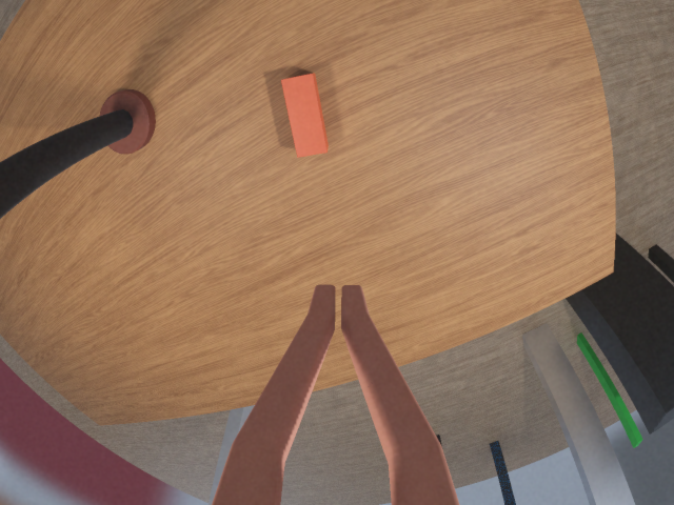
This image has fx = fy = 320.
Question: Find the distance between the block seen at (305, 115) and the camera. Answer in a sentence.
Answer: Measured from the camera, the block seen at (305, 115) is 33.3 centimetres away.

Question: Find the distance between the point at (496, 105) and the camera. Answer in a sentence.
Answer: Measured from the camera, the point at (496, 105) is 34.9 centimetres away.

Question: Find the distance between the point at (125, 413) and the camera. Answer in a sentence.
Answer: Measured from the camera, the point at (125, 413) is 80.6 centimetres away.

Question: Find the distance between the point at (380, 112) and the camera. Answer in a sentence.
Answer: Measured from the camera, the point at (380, 112) is 36.3 centimetres away.

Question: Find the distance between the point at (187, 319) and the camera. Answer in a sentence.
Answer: Measured from the camera, the point at (187, 319) is 55.0 centimetres away.

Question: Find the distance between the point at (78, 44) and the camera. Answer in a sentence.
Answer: Measured from the camera, the point at (78, 44) is 28.9 centimetres away.

